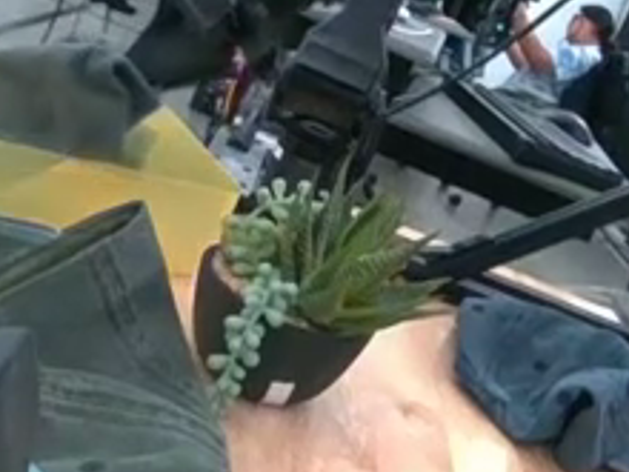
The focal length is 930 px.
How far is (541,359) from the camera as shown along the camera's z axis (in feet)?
2.203

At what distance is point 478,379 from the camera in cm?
62.7

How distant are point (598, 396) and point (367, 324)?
0.574ft

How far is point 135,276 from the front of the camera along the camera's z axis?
0.422 meters

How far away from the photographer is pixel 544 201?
3.906 feet

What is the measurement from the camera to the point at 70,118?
535mm

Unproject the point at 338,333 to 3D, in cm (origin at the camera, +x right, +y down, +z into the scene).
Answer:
(1.1, 4.9, 47.5)

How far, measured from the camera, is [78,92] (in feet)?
1.759

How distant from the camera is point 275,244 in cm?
47.4

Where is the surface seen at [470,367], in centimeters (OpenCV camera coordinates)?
(10.3, 8.8, 63.7)

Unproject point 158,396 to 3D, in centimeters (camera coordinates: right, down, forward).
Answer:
(-6.9, 7.0, 40.6)

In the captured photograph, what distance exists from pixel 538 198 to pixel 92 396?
893 millimetres

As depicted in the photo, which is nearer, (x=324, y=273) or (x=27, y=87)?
(x=324, y=273)

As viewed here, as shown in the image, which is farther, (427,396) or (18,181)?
(427,396)

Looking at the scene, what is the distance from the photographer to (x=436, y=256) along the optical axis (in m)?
0.787

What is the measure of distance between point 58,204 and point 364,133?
314 mm

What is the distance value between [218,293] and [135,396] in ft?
0.316

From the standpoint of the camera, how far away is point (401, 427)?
1.786ft

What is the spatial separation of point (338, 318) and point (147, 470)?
0.450 ft

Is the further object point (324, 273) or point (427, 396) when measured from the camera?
point (427, 396)
